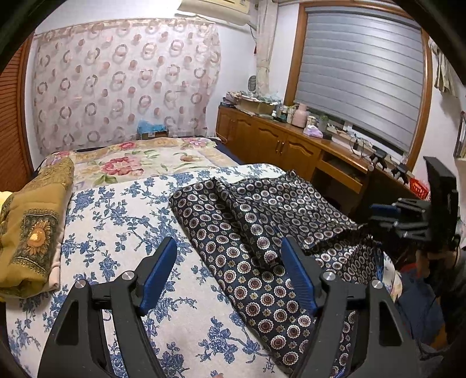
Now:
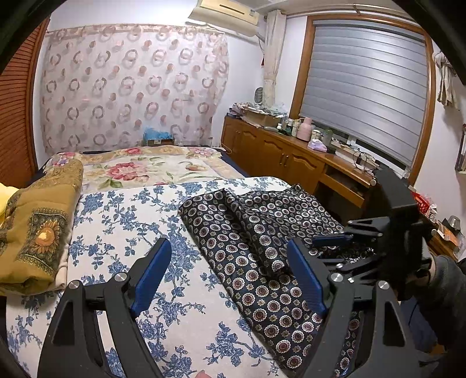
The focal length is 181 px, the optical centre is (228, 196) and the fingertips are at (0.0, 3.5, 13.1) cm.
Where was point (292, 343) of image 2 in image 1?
[287, 339]
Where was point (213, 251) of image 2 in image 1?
[203, 242]
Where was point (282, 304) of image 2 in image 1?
[276, 297]
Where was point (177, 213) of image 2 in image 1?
[168, 205]
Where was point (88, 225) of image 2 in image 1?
[80, 223]
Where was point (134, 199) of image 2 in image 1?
[125, 194]
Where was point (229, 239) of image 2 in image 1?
[220, 230]
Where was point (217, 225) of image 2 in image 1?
[207, 216]
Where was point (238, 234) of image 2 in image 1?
[229, 224]
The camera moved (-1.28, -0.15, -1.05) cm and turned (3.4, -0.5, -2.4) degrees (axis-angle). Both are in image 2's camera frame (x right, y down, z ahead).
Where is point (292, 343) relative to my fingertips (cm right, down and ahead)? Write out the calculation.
Same point in image 1: (287, 339)
Lens distortion: too large to triangulate
Depth by eye ≈ 13.8 cm
Right of the camera ≈ 7.0 cm
Down from the camera ≈ 16.1 cm
Offset = (right, down, depth) − fingertips = (7.0, 16.1, 13.8) − (0.0, 3.5, 13.1) = (7.0, 12.6, 0.7) cm
Would closing now pinch that exact spot? no
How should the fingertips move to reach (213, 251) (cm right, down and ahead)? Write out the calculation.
Same point in image 1: (203, 242)
Lens distortion: small
With the camera's turn undone = (203, 242) rotated by (-3.4, 0.5, 2.4) degrees = (202, 252)
Shift in x = 202 − 213 = -11 px
Pixels from centre = 202 − 228 = -26 px
Depth = (focal length × move right − pixels from centre × move ahead) / shift = (181 × (-1.28) − (-26) × (-1.05)) / (-11) = (-231.68 − 27.3) / (-11) = -258.98 / (-11) = 23.5 cm
Right of the camera ≈ -2.0 cm
Down from the camera ≈ 7.4 cm
Offset = (right, down, depth) − fingertips = (-2.0, 7.4, 23.5) − (0.0, 3.5, 13.1) = (-2.0, 3.9, 10.4) cm
Would closing now pinch that exact spot? no
